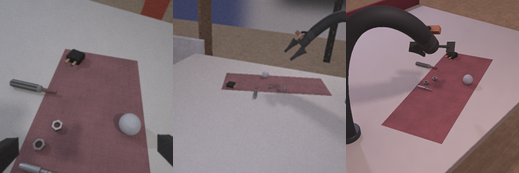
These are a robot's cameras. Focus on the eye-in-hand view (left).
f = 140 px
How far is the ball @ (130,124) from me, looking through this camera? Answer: 26.7 centimetres or so.
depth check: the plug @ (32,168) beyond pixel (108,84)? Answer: Nope.
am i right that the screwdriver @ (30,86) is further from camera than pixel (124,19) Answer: Nope.
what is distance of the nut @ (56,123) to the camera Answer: Its depth is about 29.5 centimetres.
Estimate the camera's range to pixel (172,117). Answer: 33.0 centimetres or so.
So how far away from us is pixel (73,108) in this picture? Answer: I'd say 32.6 centimetres.
